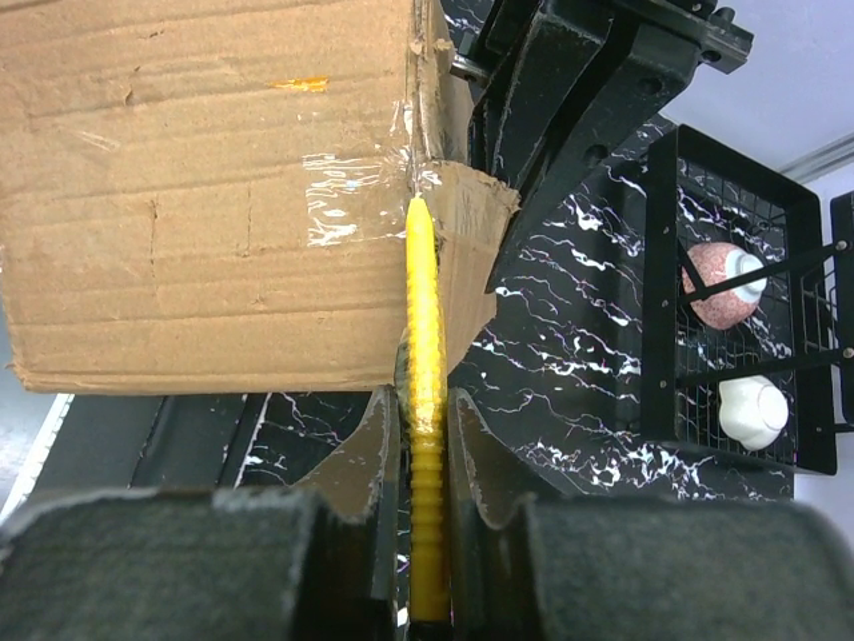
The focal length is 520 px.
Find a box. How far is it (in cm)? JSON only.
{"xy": [215, 160], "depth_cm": 17.6}
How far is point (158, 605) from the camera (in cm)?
3.0
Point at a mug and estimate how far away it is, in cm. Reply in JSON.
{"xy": [754, 407], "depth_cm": 62.3}
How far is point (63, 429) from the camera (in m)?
0.381
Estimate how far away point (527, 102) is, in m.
0.178
